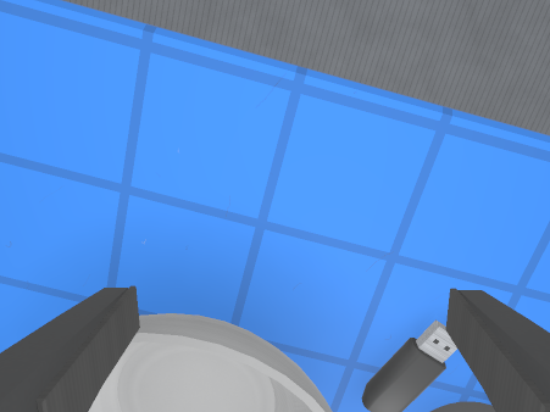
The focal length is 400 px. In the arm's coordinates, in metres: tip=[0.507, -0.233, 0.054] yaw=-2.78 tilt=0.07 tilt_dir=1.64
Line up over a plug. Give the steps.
Plug: at (409, 372)
Going straight down, the gripper lands at: (294, 241)
Offset right in the picture ~ 0.044 m
Offset up in the picture ~ -0.051 m
Picture right, in the arm's axes = (cos(yaw), sin(yaw)) = (cos(-2.78), sin(-2.78)) = (-0.935, -0.354)
Picture up, in the arm's axes = (-sin(yaw), cos(yaw)) = (0.354, -0.935)
Move = offset right * picture right + offset up * picture up = 0.044 * (-0.935, -0.354) + (-0.051) * (0.354, -0.935) = (-0.059, 0.032) m
Target = tip + move = (0.507, -0.233) + (-0.059, 0.032) = (0.448, -0.201) m
Distance to move = sqrt((-0.059)**2 + 0.032**2) = 0.067 m
Already lined up (within 0.02 m)? 0.067 >= 0.02, so no
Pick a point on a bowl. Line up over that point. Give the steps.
Bowl: at (206, 411)
Going straight down, the gripper lands at: (294, 241)
Offset right in the picture ~ -0.036 m
Offset up in the picture ~ -0.075 m
Picture right, in the arm's axes = (cos(yaw), sin(yaw)) = (cos(-2.78), sin(-2.78)) = (-0.935, -0.354)
Picture up, in the arm's axes = (-sin(yaw), cos(yaw)) = (0.354, -0.935)
Move = offset right * picture right + offset up * picture up = -0.036 * (-0.935, -0.354) + (-0.075) * (0.354, -0.935) = (0.007, 0.083) m
Target = tip + move = (0.507, -0.233) + (0.007, 0.083) = (0.514, -0.150) m
Distance to move = sqrt(0.007**2 + 0.083**2) = 0.083 m
Already lined up (within 0.02 m)? 0.083 >= 0.02, so no
